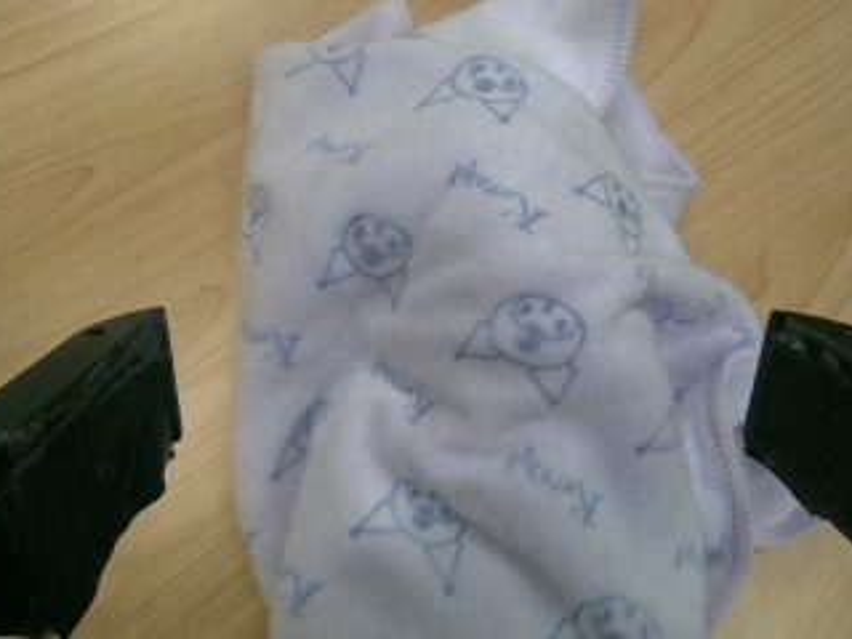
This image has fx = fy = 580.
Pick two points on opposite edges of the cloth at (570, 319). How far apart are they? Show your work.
Actual span ≈ 16.0 cm
Edges: (243, 319), (754, 319)
Span in the image = 754 − 243 = 511 px
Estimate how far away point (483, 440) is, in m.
0.138
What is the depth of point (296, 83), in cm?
18.0
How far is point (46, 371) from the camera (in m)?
0.069
